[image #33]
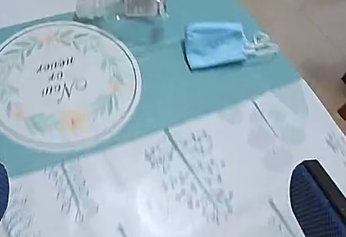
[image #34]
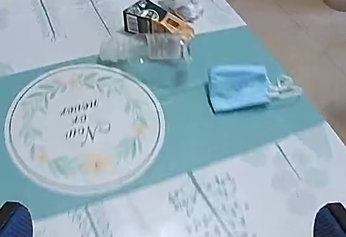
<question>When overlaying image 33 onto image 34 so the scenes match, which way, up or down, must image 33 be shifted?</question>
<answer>Down.</answer>
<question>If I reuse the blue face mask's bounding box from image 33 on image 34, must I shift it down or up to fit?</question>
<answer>Down.</answer>
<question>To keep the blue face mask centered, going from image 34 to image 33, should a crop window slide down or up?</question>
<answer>Up.</answer>
